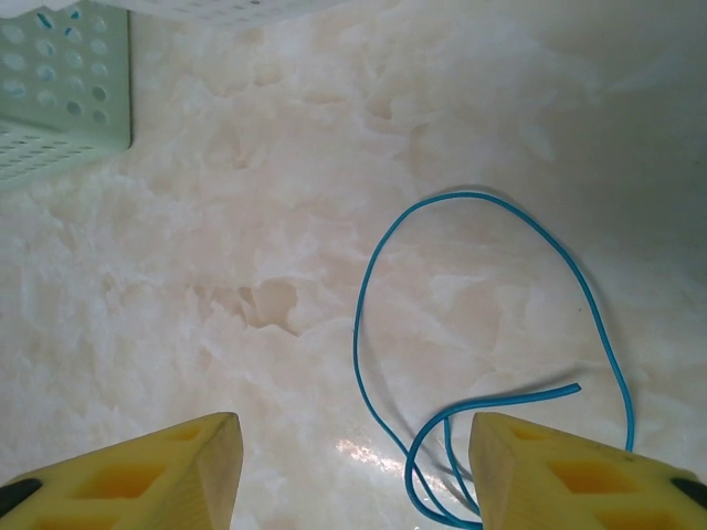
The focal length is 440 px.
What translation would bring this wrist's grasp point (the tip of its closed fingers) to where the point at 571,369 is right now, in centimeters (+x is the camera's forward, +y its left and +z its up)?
(5.9, -7.6, 0.0)

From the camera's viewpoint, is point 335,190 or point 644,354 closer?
point 644,354

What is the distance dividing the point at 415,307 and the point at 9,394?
387 mm

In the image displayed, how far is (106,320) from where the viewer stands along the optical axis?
0.30 m

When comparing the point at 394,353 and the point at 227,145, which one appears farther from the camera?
the point at 227,145

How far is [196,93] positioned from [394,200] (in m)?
0.15

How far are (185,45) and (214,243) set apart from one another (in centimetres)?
12.3

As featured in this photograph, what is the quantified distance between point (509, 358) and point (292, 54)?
17.6 centimetres

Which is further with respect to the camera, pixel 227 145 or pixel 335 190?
pixel 227 145

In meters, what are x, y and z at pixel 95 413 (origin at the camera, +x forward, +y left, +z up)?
(0.304, 0.183, -0.102)

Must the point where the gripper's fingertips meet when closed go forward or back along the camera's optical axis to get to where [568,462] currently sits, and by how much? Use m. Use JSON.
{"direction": "back", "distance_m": 0.023}

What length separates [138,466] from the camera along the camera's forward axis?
71mm

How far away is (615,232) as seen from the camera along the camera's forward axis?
0.14m

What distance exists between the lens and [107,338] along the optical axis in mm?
298

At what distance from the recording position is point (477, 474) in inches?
3.50

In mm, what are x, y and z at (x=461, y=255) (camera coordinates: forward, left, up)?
(172, -43, 6)

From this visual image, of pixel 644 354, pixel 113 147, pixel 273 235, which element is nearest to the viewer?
pixel 644 354

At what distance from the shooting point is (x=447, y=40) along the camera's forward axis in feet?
0.58

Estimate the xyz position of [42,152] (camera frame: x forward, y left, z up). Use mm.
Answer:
(272, 197, 74)

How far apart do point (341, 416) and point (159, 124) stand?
20.9 centimetres

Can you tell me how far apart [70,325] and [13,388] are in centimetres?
10.9

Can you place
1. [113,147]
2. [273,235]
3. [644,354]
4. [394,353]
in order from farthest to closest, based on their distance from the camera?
[113,147] → [273,235] → [394,353] → [644,354]

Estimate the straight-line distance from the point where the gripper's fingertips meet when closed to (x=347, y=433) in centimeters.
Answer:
11.3

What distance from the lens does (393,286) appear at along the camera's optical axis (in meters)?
0.19

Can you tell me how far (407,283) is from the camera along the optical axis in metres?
0.18

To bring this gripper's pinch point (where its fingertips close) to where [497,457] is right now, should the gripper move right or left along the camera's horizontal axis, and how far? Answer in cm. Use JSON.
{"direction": "right", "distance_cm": 2.5}

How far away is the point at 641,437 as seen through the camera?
0.463 ft
